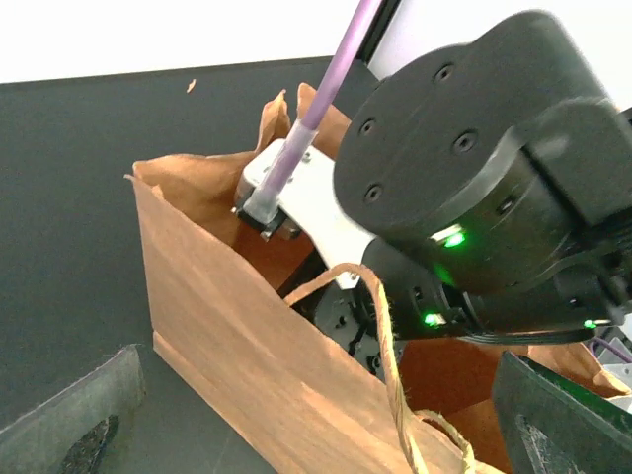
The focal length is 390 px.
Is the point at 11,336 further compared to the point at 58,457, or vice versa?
the point at 11,336

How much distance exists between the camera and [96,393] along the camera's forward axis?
7.5cm

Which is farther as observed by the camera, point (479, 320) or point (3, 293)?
point (3, 293)

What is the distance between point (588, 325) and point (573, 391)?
0.261 feet

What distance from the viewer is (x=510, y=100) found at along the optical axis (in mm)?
85

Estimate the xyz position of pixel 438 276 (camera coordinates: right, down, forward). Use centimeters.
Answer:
(3.7, 1.1, 11.9)

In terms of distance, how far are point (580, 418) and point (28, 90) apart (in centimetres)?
69.9

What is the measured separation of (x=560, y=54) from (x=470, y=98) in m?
0.020

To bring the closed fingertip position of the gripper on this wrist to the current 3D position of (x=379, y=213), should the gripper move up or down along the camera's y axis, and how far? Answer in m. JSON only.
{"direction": "up", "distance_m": 0.040}

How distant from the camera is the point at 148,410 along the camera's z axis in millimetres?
389

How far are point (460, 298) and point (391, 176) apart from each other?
0.080m

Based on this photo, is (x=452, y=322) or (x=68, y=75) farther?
(x=68, y=75)

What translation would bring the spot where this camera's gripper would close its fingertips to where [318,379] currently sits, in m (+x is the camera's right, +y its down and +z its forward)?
(0.000, 0.032, 0.083)

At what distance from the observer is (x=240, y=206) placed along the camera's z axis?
193mm

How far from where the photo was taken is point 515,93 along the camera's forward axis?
8.5 cm

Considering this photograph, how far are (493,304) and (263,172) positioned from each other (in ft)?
0.384

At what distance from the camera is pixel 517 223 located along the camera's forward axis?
0.098 metres

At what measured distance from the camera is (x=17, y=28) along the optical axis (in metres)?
0.508

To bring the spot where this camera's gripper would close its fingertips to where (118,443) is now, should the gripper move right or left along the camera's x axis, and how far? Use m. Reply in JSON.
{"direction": "left", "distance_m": 0.044}

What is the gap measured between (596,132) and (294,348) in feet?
0.440

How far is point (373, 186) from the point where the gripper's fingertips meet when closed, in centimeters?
5.2

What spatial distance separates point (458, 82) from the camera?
0.098 metres

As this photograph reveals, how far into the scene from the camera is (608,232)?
0.108 m

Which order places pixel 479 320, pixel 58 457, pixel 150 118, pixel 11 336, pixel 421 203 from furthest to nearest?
pixel 150 118
pixel 11 336
pixel 479 320
pixel 421 203
pixel 58 457

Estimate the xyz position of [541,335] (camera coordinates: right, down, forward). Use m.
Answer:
(0.088, 0.038, 0.151)

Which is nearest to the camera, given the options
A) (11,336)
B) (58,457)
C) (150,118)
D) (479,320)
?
(58,457)

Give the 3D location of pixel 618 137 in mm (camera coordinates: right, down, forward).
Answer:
(65, -22, 82)
